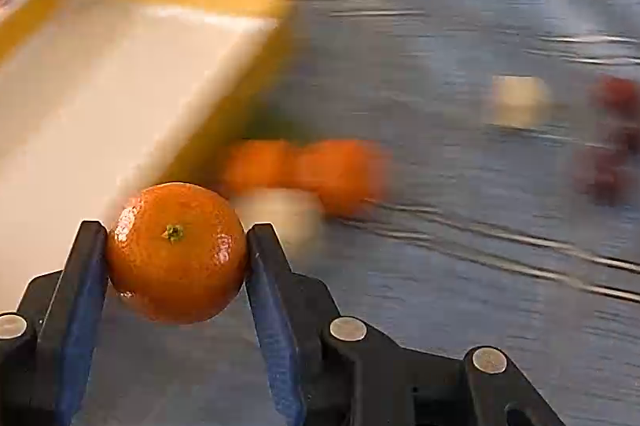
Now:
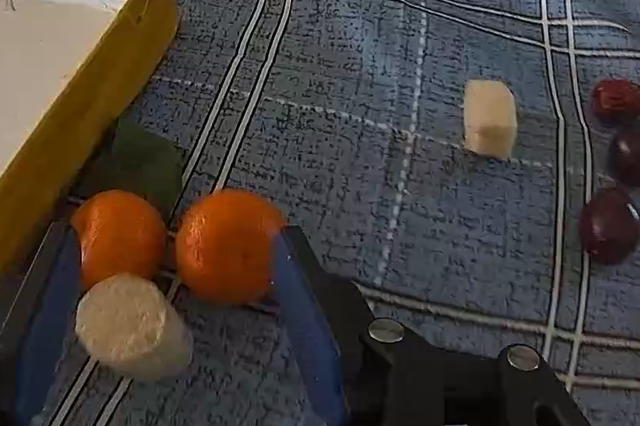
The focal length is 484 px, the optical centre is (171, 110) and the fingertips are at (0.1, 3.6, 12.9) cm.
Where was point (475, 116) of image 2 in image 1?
[507, 100]
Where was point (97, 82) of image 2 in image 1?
[238, 78]
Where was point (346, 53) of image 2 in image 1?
[417, 61]
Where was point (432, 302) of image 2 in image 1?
[476, 224]
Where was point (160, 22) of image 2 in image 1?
[285, 36]
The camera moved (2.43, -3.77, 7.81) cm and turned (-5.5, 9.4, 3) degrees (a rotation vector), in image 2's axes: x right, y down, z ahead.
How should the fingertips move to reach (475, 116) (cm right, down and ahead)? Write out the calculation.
In image 1: (507, 100)
Lens distortion: too large to triangulate
Estimated depth ~ 15.6 cm
Right of the camera ~ 11.4 cm
Down from the camera ~ 0.2 cm
Offset = (right, down, depth) - fingertips = (11.4, 0.2, 15.6) - (0.1, 3.6, 12.9) = (11.3, -3.4, 2.7) cm
Would closing now pinch that exact spot? no
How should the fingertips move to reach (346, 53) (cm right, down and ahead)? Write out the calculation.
In image 1: (417, 61)
Lens distortion: too large to triangulate
Estimated depth ~ 20.7 cm
Right of the camera ~ 7.9 cm
Down from the camera ~ -2.5 cm
Offset = (right, down, depth) - fingertips = (7.9, -2.5, 20.7) - (0.1, 3.6, 12.9) = (7.8, -6.1, 7.8) cm
Would closing now pinch that exact spot? no
